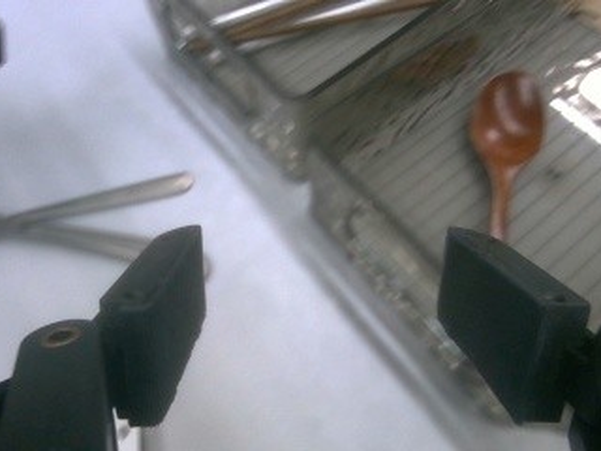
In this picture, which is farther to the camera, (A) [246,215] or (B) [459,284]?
(A) [246,215]

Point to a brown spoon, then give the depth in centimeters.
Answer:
(508, 121), 23.9 centimeters

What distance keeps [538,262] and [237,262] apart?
0.164 meters

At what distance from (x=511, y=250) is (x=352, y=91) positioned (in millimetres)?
124

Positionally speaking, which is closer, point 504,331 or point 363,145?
point 504,331

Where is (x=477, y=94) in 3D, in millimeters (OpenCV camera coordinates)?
(115, -85, 269)

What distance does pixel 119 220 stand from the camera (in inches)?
9.41

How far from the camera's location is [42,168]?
0.831ft

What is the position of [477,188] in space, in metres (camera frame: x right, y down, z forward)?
(0.103, -0.021, 0.242)

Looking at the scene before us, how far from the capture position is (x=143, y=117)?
0.268 metres

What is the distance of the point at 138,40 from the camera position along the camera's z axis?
29.6 cm

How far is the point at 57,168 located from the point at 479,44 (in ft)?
0.914

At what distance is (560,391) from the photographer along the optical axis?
0.239 feet

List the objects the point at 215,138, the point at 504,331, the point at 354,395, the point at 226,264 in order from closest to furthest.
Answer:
the point at 504,331 → the point at 354,395 → the point at 226,264 → the point at 215,138

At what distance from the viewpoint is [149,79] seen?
0.281 metres

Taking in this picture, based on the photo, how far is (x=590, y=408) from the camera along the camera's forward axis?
65 mm

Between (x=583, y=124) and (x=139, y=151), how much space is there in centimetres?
28.0

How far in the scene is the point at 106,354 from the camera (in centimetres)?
6.5
